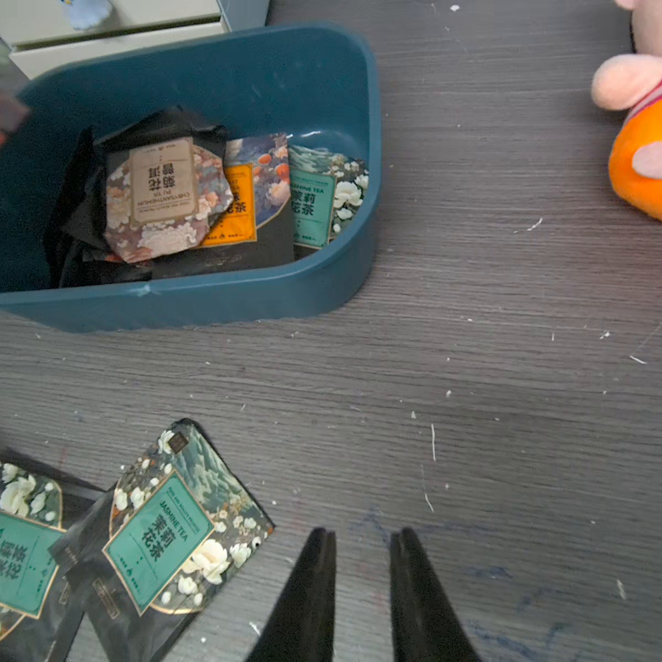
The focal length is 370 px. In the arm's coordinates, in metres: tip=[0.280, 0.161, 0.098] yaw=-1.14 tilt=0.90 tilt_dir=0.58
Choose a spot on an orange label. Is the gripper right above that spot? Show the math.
Orange label: at (235, 226)
Spot straight below the gripper: (408, 531)
Offset right in the image ≈ -0.088 m
Offset up in the image ≈ 0.143 m
Image right, in the arm's axes = (cos(yaw), sin(yaw)) = (cos(-1.14), sin(-1.14)) = (0.418, -0.909)
Image up, in the arm's axes = (-sin(yaw), cos(yaw)) = (0.909, 0.418)
Move = offset right × image right + offset up × image up = -0.088 × (0.418, -0.909) + 0.143 × (0.909, 0.418) = (0.093, 0.140) m
New position = tip + move = (0.280, 0.161) + (0.093, 0.140) = (0.373, 0.301) m
Length of the move = √(0.093² + 0.140²) = 0.168 m
Lined up (within 0.02 m)? 0.168 ≥ 0.02, so no
